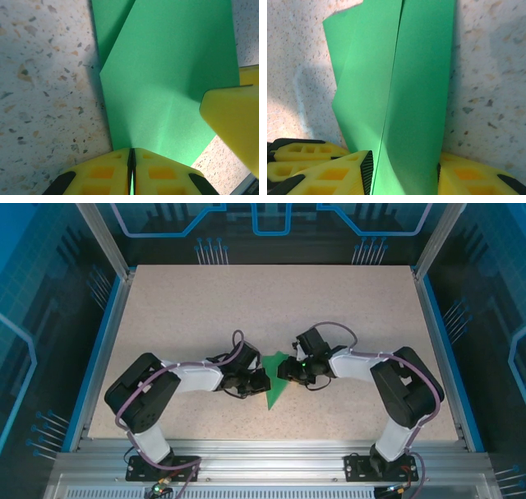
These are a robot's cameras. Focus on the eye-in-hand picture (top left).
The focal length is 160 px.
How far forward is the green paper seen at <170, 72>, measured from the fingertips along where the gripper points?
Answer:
Roughly 21 millimeters.
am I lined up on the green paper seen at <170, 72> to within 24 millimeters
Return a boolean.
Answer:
False
